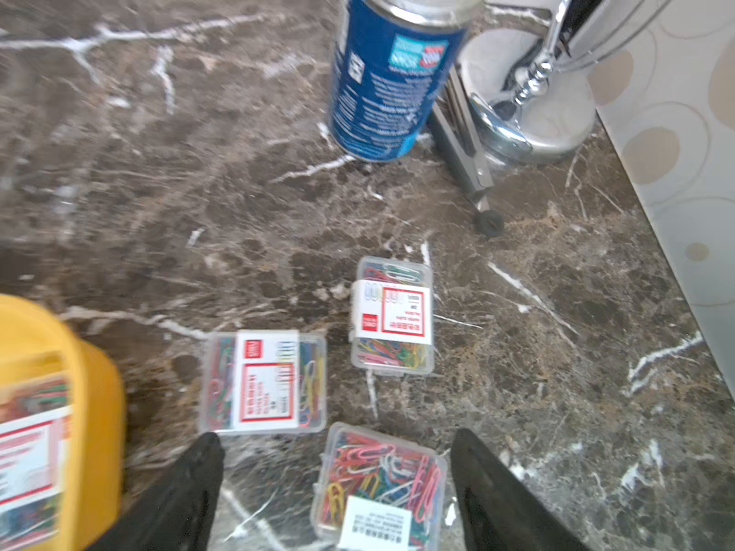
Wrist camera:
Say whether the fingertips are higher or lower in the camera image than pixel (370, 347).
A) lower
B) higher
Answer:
A
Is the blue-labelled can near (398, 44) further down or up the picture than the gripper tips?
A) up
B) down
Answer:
A
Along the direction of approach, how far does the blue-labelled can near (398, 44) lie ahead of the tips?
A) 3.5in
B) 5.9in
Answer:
B
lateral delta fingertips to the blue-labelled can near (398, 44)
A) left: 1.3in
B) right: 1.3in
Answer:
B
